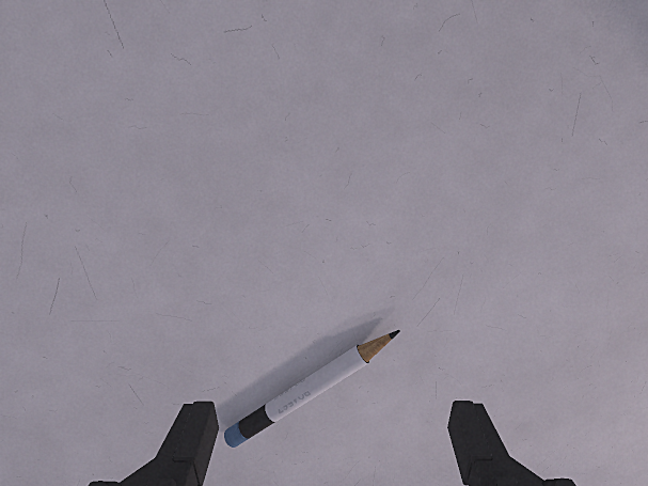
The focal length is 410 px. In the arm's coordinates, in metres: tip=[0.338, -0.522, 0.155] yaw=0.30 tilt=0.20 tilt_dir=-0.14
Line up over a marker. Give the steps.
Marker: pixel (305, 390)
Where the gripper would land: (304, 264)
Gap right in the image ≈ -0.003 m
Gap up in the image ≈ -0.081 m
Image right, in the arm's axes = (cos(yaw), sin(yaw)) = (cos(0.30), sin(0.30)) = (0.955, 0.296)
Image up, in the arm's axes = (-sin(yaw), cos(yaw)) = (-0.296, 0.955)
Move = gap right × image right + gap up × image up = -0.003 × (0.955, 0.296) + (-0.081) × (-0.296, 0.955) = (0.021, -0.078) m
New position = tip + move = (0.338, -0.522) + (0.021, -0.078) = (0.359, -0.600) m
Length of the move = √(0.021² + (-0.078)²) = 0.081 m
Already lined up (within 0.02 m)? 0.081 ≥ 0.02, so no
